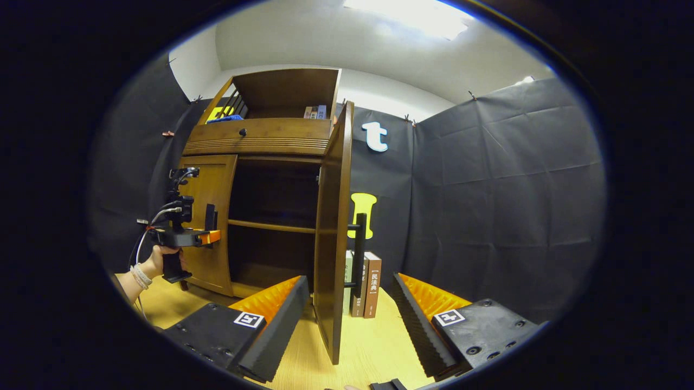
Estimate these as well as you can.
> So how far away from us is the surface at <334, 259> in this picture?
7.0 in
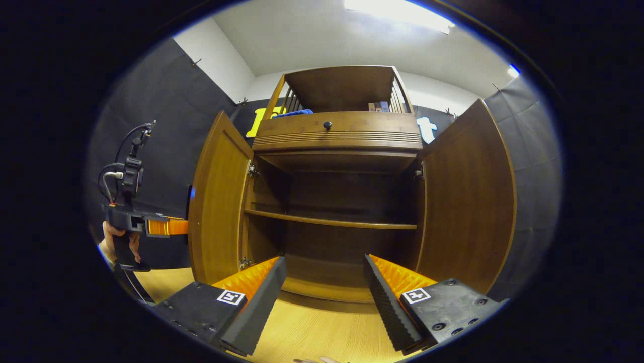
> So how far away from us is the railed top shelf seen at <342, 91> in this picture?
31.8 in
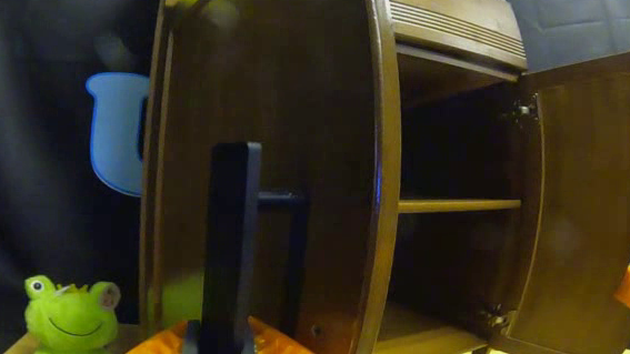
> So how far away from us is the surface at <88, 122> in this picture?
24.3 in
